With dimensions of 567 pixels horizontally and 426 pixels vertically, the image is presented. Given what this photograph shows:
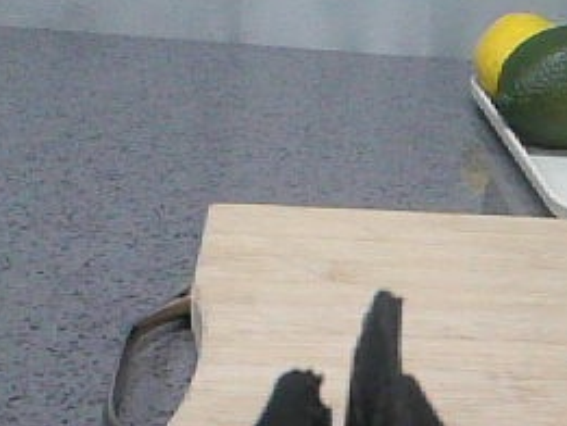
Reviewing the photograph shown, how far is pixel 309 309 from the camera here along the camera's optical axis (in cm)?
33.8

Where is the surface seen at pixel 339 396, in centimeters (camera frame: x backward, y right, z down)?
(-29.1, 1.6, 5.0)

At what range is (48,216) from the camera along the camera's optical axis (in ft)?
1.456

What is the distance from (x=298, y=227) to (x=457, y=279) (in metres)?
0.068

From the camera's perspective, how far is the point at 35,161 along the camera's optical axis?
507mm

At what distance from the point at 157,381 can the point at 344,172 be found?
0.713 feet

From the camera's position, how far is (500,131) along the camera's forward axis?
56.4 centimetres

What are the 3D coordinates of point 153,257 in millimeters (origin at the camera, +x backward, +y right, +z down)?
(-411, -49, 17)

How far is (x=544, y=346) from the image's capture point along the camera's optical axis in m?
0.324

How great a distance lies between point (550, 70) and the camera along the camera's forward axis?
1.751ft

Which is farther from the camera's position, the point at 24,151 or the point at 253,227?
the point at 24,151

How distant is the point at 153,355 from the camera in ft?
1.110

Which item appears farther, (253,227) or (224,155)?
(224,155)

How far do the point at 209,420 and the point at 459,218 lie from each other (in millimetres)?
179

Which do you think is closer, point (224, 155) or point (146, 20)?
point (224, 155)

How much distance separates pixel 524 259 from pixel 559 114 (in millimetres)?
172

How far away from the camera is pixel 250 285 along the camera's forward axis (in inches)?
13.89

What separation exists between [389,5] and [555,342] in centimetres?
47.5

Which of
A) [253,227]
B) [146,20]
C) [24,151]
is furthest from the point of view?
[146,20]

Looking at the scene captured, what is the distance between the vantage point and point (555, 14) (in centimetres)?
76.6

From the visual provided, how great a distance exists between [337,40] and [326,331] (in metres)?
0.475

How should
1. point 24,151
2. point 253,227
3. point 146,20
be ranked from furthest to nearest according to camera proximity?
point 146,20
point 24,151
point 253,227

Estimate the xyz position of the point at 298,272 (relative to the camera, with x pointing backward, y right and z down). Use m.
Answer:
(-0.364, 0.005, 0.020)
